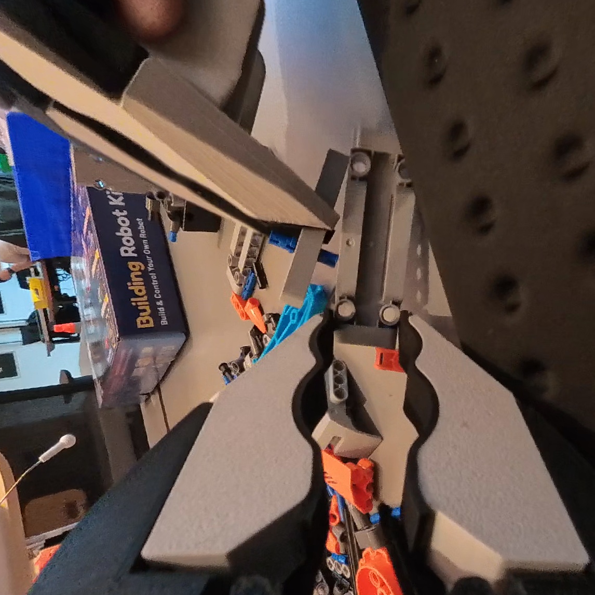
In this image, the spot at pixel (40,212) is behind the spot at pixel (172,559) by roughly 0.513 metres.
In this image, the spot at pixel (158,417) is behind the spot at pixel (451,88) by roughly 0.481 metres.
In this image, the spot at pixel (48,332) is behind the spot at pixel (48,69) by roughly 4.493 metres.
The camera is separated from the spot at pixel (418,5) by 0.121 metres.
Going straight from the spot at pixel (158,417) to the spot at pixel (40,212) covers 0.282 metres.
